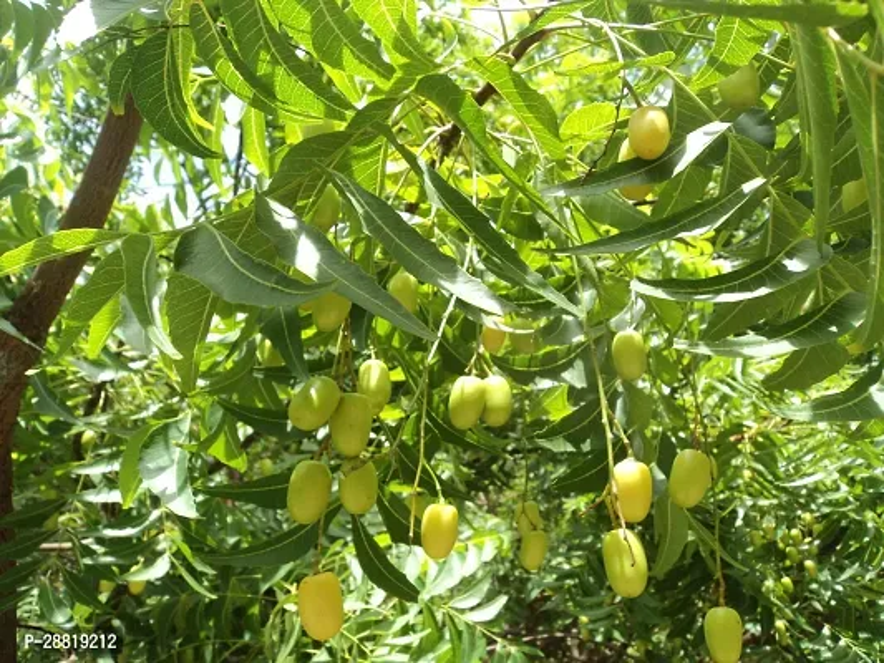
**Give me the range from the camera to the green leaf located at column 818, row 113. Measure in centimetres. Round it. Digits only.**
31

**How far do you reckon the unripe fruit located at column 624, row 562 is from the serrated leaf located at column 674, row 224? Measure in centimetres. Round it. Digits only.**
9

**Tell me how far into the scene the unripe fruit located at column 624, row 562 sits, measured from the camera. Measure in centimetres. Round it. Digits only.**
40

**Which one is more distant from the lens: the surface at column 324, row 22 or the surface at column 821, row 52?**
surface at column 324, row 22

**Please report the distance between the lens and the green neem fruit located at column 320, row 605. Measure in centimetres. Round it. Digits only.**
42

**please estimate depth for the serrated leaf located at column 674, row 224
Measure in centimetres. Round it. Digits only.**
37

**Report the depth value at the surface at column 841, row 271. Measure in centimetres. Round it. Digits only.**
40

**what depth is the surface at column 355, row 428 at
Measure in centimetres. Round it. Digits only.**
40

